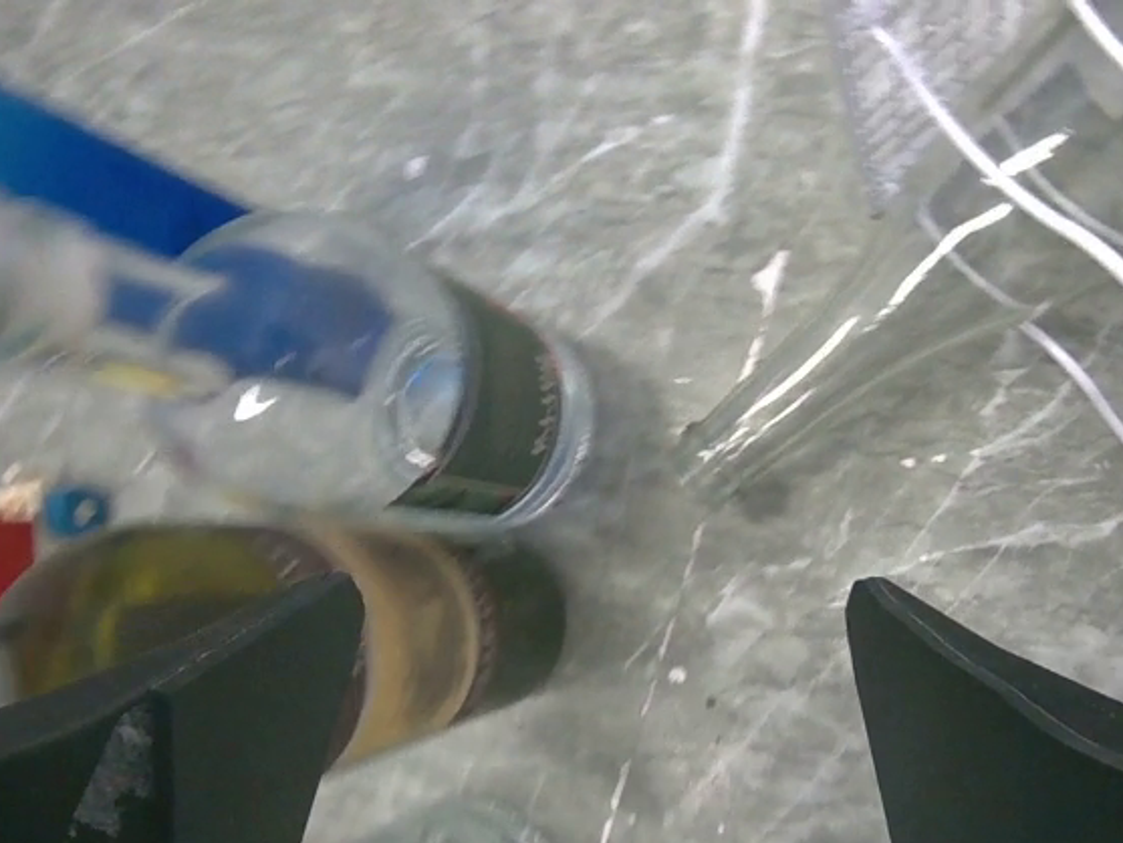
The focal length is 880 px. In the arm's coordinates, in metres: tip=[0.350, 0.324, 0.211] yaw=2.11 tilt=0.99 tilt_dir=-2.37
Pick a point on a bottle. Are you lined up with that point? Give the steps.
Bottle: at (367, 402)
Going straight down, the gripper lands at: (788, 569)
Error right in the picture ~ -0.097 m
Error up in the picture ~ 0.049 m
Picture right, in the arm's axes = (cos(yaw), sin(yaw)) = (cos(2.11), sin(2.11)) = (-0.513, 0.858)
Picture up, in the arm's axes = (-sin(yaw), cos(yaw)) = (-0.858, -0.513)
Move = error right * picture right + error up * picture up = -0.097 * (-0.513, 0.858) + 0.049 * (-0.858, -0.513) = (0.008, -0.108) m
Goal = tip + move = (0.350, 0.324) + (0.008, -0.108) = (0.358, 0.216) m
Distance to move = sqrt(0.008**2 + (-0.108)**2) = 0.108 m
Lined up (within 0.02 m)? 0.108 >= 0.02, so no
